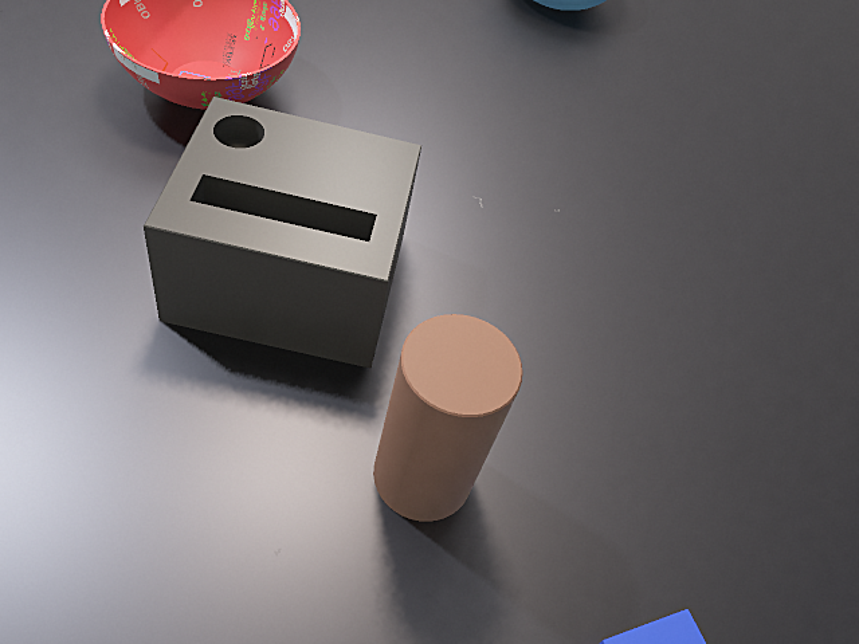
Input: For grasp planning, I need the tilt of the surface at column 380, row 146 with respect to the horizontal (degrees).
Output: 0°
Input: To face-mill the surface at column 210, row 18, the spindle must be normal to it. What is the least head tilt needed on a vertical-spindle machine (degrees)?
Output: 50°
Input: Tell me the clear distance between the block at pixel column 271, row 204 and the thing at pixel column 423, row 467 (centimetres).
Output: 3.6 cm
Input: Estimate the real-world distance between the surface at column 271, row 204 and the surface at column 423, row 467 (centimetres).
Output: 13.3 cm
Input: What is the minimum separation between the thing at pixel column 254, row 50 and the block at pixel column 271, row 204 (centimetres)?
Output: 3.7 cm
